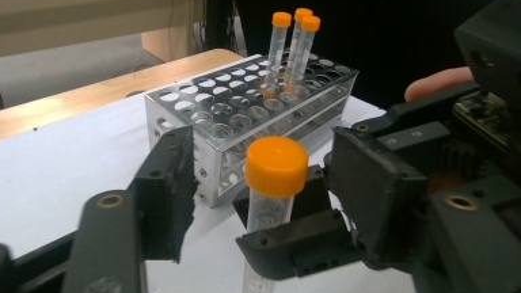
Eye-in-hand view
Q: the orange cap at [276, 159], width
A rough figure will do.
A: 20 mm
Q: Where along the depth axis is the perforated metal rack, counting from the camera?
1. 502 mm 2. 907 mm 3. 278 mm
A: 3
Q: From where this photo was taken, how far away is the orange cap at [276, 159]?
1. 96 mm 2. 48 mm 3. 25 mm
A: 1
